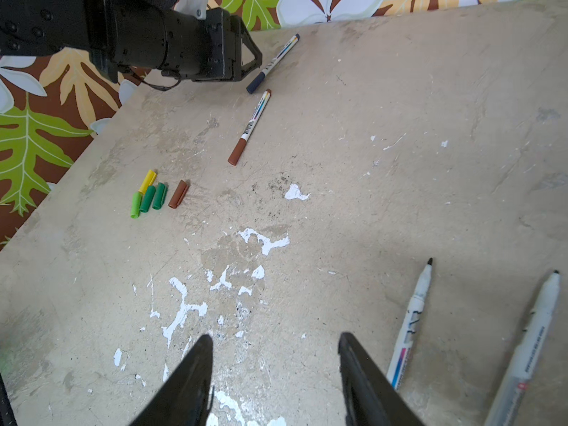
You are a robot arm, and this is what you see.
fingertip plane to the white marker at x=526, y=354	3.6 cm
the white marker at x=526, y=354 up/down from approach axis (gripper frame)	down by 5.9 cm
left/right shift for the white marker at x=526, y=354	right by 16.5 cm
